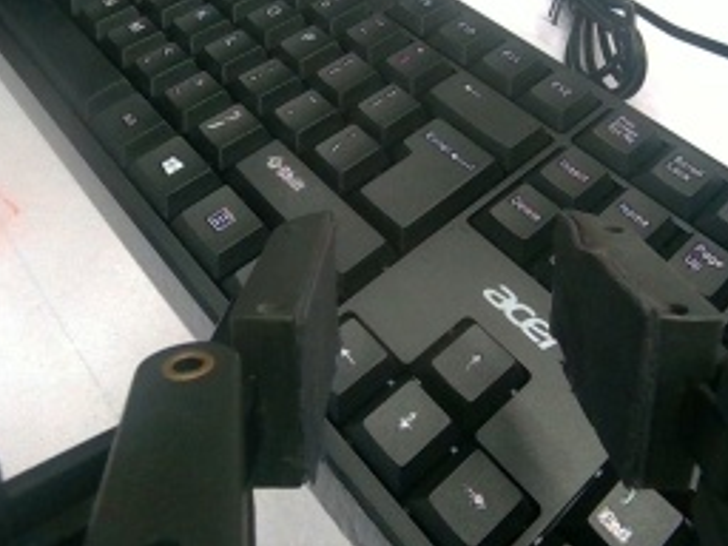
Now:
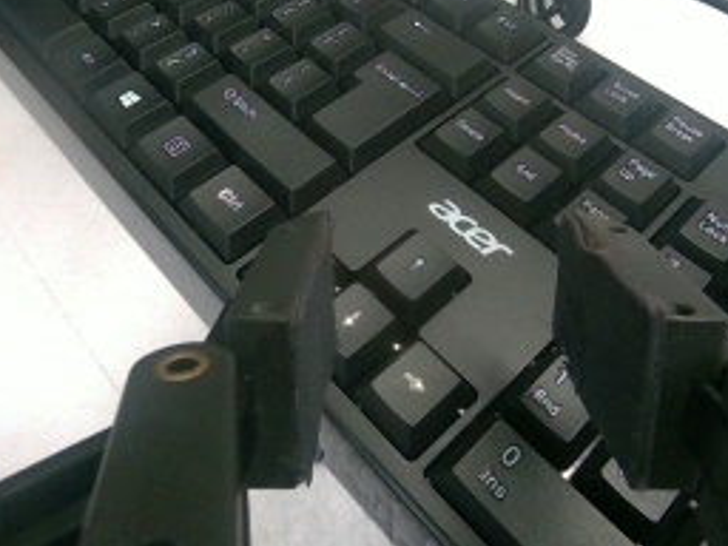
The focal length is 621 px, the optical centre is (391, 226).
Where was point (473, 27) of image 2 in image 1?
[526, 91]
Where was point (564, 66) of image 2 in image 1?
[622, 138]
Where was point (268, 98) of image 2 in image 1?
[315, 167]
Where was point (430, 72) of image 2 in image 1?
[483, 142]
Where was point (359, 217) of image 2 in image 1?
[411, 303]
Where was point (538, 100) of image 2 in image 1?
[597, 176]
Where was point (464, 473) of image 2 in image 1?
out of view
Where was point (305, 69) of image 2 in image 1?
[353, 136]
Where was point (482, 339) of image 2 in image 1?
[543, 446]
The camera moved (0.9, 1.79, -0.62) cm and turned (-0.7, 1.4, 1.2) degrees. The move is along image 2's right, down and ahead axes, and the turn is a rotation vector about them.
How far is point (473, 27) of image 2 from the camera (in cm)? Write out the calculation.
In image 1: (526, 91)
Lens distortion: small
Without the rotation = (526, 91) rotated by (0.7, -1.4, -1.2) degrees = (508, 81)
Parallax in y = 81 - 27 = 54 px
Pixels from centre = 81 - 226 = -145 px
Depth = (focal length × move down - pixels from centre × move ahead) / parallax = (621 × 1.79 - (-145) × (-0.62)) / 54 = (1111.59 - 89.9) / 54 = 1021.69 / 54 = 18.9 cm
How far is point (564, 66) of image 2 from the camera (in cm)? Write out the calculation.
In image 1: (622, 138)
Lens distortion: small
Without the rotation = (622, 138) rotated by (0.7, -1.4, -1.2) degrees = (603, 126)
Parallax in y = 126 - 66 = 60 px
Pixels from centre = 126 - 226 = -100 px
Depth = (focal length × move down - pixels from centre × move ahead) / parallax = (621 × 1.79 - (-100) × (-0.62)) / 60 = (1111.59 - 62) / 60 = 1049.59 / 60 = 17.5 cm
